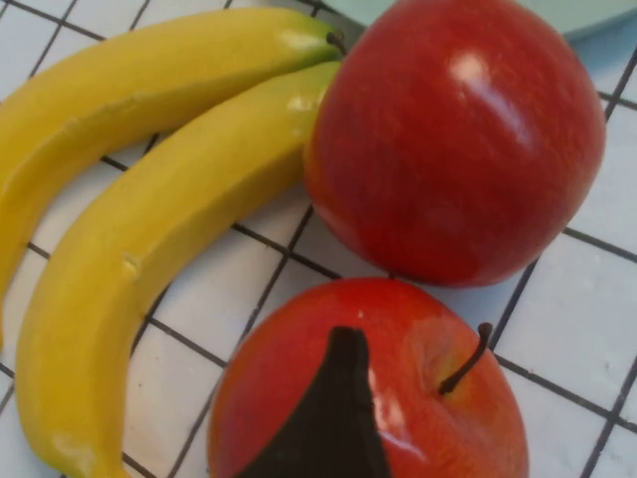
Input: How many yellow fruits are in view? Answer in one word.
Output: Two
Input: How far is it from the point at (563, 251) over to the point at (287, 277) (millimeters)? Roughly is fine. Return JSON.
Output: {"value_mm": 95}
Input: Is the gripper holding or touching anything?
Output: The dark gripper tip is in front of a red apple with a stem, but it doesn't appear to be holding anything.
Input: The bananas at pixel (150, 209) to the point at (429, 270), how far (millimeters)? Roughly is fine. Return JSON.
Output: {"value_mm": 102}
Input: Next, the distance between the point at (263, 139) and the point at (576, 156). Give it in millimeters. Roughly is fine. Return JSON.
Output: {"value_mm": 104}
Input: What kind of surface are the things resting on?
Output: A white surface with a dark grid pattern
